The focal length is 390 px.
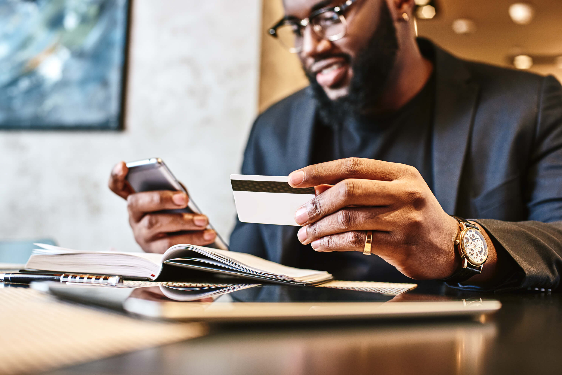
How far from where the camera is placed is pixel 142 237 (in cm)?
98

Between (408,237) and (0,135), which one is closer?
(408,237)

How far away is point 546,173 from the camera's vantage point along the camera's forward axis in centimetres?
101

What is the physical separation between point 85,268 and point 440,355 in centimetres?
59

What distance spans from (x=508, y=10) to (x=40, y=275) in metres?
4.29

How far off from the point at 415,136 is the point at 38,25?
79.1 inches

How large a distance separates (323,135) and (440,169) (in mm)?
453

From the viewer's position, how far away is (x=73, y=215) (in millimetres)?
1961

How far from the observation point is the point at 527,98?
1102 mm

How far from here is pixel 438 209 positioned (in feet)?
1.92

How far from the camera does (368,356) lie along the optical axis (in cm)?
25

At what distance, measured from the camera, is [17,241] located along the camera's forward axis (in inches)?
54.7

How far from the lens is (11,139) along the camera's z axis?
6.70 feet

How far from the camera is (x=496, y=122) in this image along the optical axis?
1.08 metres

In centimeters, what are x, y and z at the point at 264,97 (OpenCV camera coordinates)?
(-8, -44, 191)

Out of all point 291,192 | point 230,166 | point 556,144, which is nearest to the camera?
point 291,192

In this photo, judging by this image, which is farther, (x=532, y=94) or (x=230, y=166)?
(x=230, y=166)

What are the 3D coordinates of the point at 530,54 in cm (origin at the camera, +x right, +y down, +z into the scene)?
(277, -148, 438)

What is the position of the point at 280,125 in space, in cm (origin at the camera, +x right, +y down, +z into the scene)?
(0, -22, 142)

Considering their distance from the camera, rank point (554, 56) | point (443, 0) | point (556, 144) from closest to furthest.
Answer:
point (556, 144) → point (443, 0) → point (554, 56)

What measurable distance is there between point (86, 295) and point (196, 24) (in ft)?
5.93

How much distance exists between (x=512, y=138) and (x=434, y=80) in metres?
0.37
